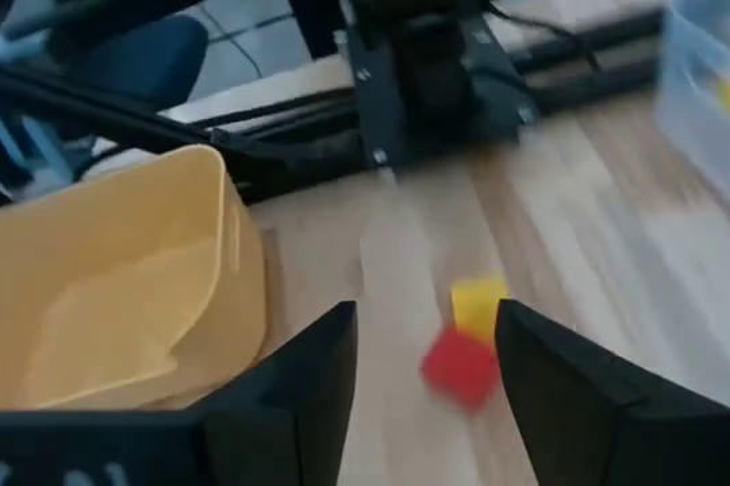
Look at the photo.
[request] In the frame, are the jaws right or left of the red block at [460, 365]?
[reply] Left.
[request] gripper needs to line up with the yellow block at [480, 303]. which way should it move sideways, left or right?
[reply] Right.
